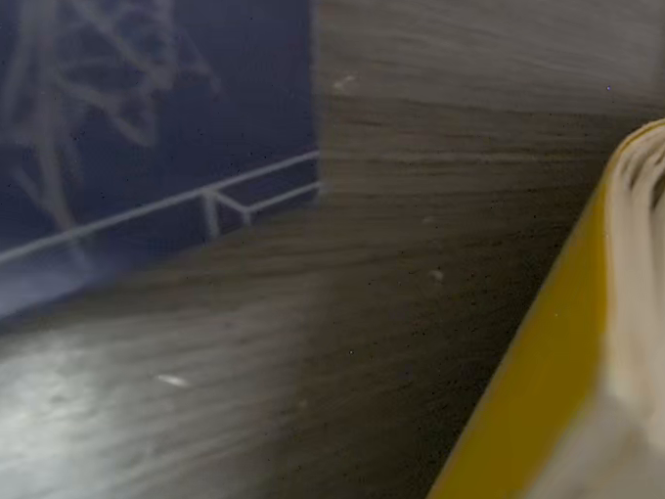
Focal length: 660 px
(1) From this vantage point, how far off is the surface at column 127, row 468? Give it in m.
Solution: 0.127m
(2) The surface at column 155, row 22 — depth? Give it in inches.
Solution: 3.6in
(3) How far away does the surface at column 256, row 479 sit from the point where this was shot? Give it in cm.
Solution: 14.6cm
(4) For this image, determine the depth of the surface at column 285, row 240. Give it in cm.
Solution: 12.9cm
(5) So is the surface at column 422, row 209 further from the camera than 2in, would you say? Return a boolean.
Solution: true
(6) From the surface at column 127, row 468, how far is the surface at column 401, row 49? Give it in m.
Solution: 0.085m
